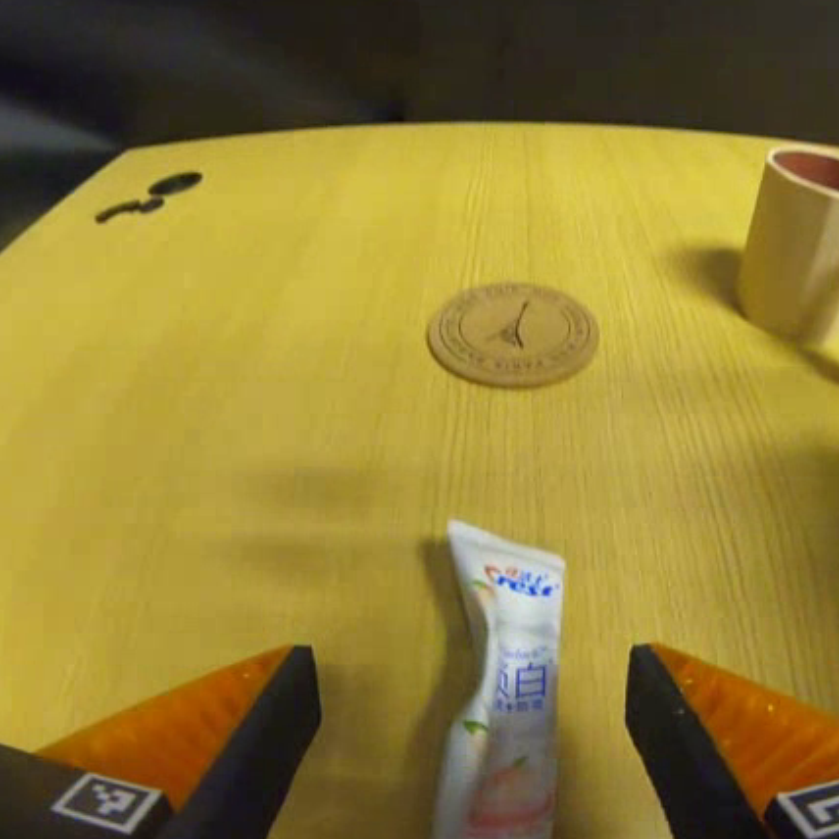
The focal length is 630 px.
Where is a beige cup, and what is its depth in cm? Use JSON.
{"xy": [836, 261], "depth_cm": 28.6}
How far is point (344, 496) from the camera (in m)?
0.248
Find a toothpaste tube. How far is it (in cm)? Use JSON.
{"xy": [494, 765], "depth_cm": 13.5}
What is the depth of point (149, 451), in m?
0.264
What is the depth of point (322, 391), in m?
0.298
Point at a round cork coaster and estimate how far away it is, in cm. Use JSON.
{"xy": [512, 330], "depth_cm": 33.1}
